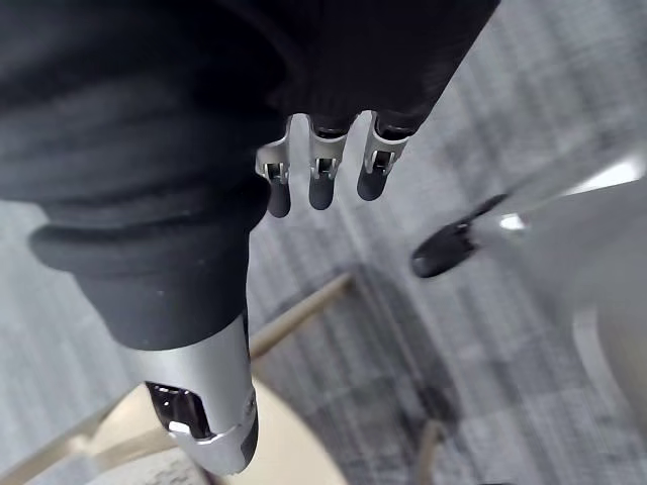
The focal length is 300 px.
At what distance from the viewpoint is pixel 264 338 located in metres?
0.489

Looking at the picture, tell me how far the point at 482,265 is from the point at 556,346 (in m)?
0.179

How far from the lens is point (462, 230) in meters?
0.533

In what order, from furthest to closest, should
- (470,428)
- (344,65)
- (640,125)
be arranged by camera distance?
1. (470,428)
2. (640,125)
3. (344,65)

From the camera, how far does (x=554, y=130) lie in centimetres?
48.9

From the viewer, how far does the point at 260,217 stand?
6.7cm

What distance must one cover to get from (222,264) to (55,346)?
149.3cm

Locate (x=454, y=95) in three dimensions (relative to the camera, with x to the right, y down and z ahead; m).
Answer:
(0.249, -0.283, 0.543)

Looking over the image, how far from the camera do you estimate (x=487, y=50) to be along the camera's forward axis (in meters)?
0.515

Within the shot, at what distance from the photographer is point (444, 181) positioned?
1.844 feet

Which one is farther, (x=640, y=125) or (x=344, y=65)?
(x=640, y=125)

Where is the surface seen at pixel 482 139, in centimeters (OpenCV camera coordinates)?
(29.4, -20.0, 53.2)

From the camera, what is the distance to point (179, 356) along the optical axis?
6.4 centimetres

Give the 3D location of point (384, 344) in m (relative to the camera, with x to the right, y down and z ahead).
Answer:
(0.148, 0.189, 0.642)

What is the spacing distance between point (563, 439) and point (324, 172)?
2.224 ft

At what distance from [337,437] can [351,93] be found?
805 millimetres

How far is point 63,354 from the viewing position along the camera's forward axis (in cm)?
112.3

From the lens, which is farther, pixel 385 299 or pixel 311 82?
pixel 385 299

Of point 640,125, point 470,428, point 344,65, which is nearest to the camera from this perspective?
point 344,65

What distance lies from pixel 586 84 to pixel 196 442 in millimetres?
674

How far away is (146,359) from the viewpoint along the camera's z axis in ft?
0.216

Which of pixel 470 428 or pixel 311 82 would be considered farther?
pixel 470 428

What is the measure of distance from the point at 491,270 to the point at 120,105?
61.1 cm
